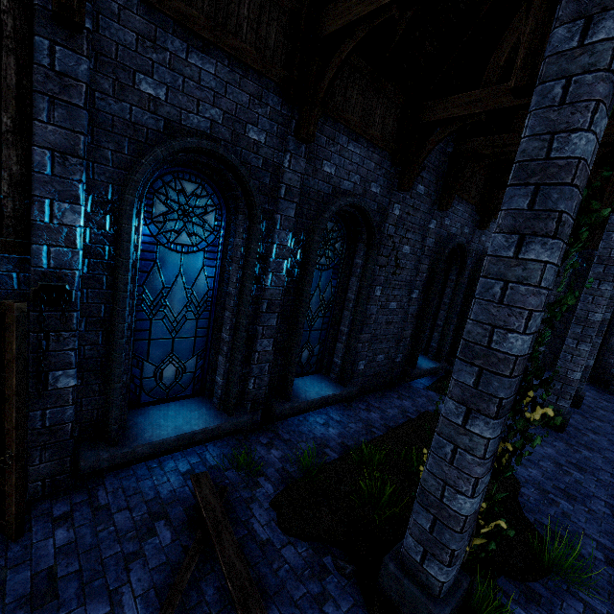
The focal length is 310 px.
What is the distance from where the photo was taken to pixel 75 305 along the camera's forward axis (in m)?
3.59

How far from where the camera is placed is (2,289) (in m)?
3.28

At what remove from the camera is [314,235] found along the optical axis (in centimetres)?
555

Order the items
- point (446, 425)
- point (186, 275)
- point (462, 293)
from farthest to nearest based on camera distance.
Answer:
point (462, 293) → point (186, 275) → point (446, 425)

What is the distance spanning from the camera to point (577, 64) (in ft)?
7.55

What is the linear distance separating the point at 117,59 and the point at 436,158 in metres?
7.06

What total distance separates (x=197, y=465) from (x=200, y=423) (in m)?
0.65

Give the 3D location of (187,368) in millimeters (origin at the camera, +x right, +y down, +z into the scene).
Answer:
(-2040, 1057, 5242)

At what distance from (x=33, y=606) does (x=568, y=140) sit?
607 cm

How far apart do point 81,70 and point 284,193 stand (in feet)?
9.12

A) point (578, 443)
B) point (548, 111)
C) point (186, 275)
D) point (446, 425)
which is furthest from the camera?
point (578, 443)

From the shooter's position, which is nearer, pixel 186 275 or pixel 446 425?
pixel 446 425

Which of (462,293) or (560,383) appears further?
(462,293)

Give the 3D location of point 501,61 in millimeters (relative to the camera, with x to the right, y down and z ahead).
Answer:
(3441, -4342, 5438)

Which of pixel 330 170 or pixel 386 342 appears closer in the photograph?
pixel 330 170

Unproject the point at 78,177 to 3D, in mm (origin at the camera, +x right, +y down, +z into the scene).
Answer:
(-2472, -1394, 3316)

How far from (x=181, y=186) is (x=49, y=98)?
1.62 meters

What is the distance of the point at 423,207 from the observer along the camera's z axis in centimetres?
797

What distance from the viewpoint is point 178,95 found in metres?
3.79

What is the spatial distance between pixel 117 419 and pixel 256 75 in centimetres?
508

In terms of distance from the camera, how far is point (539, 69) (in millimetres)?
2570

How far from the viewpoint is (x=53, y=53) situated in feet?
9.71

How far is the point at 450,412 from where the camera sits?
2953mm
